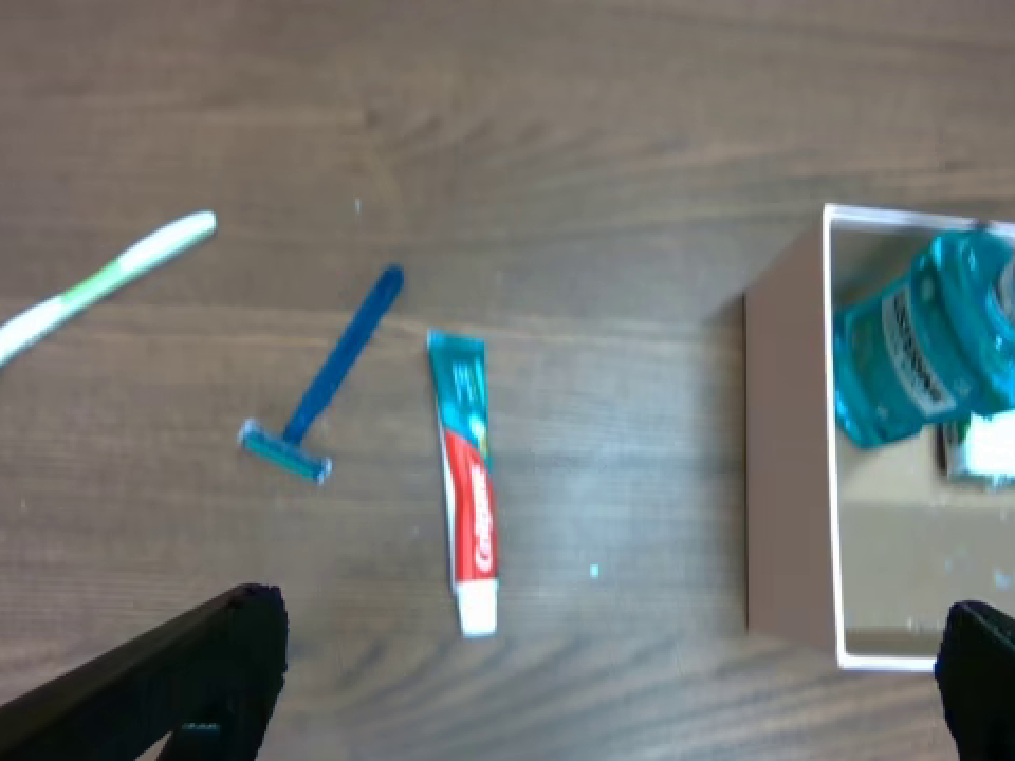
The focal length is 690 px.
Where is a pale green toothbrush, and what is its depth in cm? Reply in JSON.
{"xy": [191, 229], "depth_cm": 35.2}
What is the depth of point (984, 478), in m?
0.370
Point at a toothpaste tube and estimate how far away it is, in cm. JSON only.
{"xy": [453, 349], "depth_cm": 34.6}
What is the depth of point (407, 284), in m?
0.365
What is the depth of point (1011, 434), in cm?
36.3
